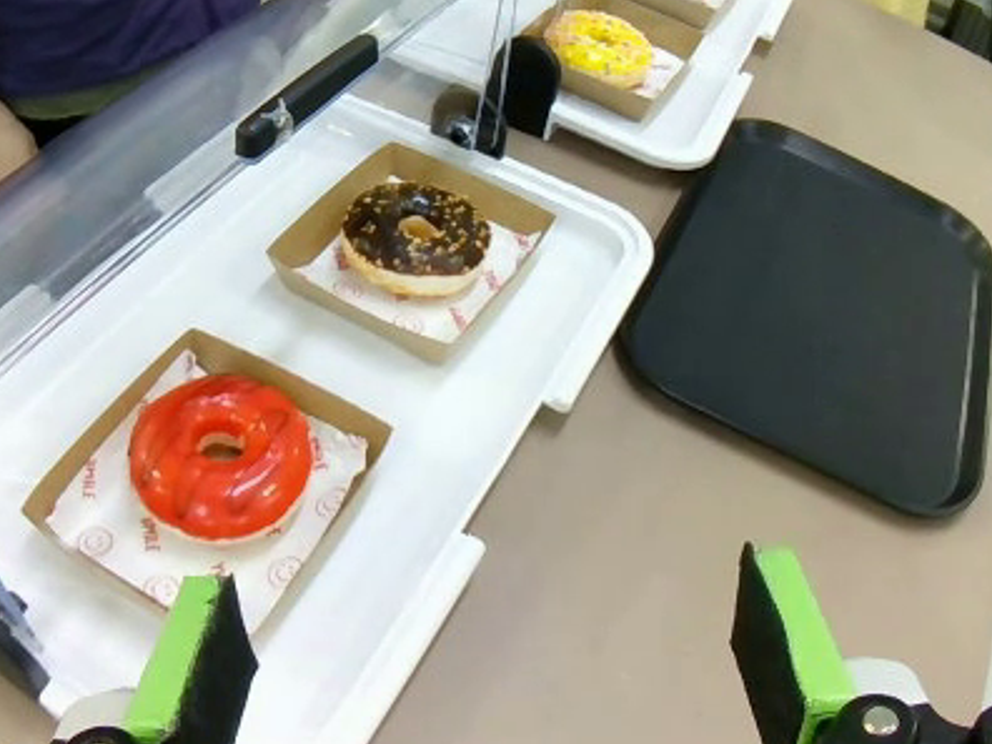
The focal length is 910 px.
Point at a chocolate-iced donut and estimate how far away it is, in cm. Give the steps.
Pixel: (412, 239)
Edge pixels: (343, 221), (484, 257)
Size in the image = √((484 - 343)² + (257 - 221)²) = 146 px
Physical size ≈ 9.0 cm
Depth = focal length · physical size / size in the image = 910 · 9.0 / 146 = 56.1 cm
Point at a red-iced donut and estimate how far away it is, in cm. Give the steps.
Pixel: (224, 457)
Edge pixels: (131, 459), (311, 459)
Size in the image = 311 - 131 = 180 px
Physical size ≈ 9.0 cm
Depth = focal length · physical size / size in the image = 910 · 9.0 / 180 = 45.5 cm
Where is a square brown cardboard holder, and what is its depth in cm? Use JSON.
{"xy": [301, 244], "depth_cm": 56.0}
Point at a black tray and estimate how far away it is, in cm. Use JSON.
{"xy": [812, 309], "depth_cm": 60.0}
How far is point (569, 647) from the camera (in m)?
0.42
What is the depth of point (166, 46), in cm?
70.7
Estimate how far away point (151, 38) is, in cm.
69.0
